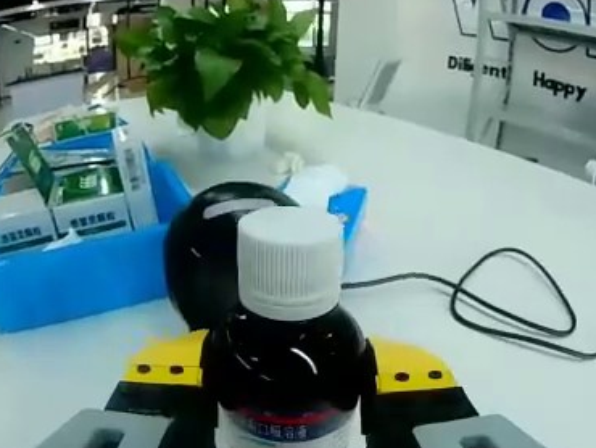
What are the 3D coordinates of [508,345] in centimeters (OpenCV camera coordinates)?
(17.5, 11.0, 23.7)

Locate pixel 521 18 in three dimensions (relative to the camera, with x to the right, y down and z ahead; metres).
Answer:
(1.168, -1.009, 1.241)

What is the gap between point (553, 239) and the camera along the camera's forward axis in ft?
1.222

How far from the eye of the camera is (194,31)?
440mm

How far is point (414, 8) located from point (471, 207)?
2.562m

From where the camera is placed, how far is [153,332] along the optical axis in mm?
254

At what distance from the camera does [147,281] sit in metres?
0.277

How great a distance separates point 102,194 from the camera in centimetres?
28.7

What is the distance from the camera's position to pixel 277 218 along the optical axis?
0.306 feet

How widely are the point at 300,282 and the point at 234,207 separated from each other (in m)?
0.092

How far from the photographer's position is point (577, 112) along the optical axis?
154.8cm

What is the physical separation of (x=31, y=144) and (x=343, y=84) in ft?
10.205

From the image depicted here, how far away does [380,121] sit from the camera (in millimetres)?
919

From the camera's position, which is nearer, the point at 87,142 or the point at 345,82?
the point at 87,142

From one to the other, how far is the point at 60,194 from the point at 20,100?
14.746 ft

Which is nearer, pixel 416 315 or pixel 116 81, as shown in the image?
pixel 416 315

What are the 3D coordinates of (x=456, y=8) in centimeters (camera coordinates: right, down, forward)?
(121.1, -157.1, 198.4)

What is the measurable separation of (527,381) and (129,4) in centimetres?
695.1

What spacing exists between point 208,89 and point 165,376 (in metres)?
0.425

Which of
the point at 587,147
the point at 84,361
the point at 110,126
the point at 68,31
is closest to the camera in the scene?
the point at 84,361

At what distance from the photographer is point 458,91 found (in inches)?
88.30

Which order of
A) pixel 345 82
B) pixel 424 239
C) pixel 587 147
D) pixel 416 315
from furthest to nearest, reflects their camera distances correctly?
pixel 345 82 > pixel 587 147 > pixel 424 239 > pixel 416 315
